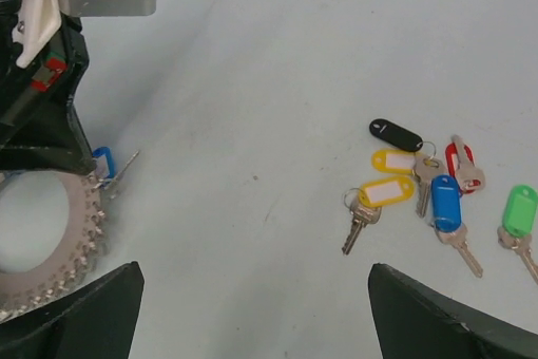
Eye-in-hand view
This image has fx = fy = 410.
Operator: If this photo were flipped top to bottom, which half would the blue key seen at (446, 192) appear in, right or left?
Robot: right
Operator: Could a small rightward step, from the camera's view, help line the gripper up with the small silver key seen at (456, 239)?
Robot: yes
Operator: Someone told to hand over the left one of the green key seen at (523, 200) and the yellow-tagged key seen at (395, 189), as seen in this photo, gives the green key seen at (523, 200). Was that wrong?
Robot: yes
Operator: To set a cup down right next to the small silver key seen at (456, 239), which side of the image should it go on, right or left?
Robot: right
